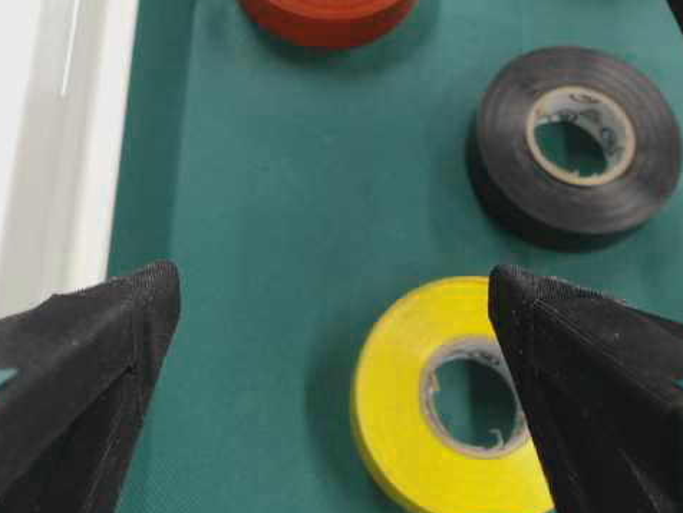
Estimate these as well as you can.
lens-to-black roll @ x=573, y=144 distance: 33 cm
point x=246, y=398 distance from viewpoint: 28 cm
dist point x=393, y=154 to the black roll @ x=573, y=144: 6 cm
point x=393, y=154 depth: 32 cm
point x=267, y=473 observed depth: 27 cm
point x=396, y=503 compared to point x=368, y=137, nearer: point x=396, y=503
point x=48, y=250 distance from viewpoint: 29 cm
point x=152, y=469 camera distance: 27 cm
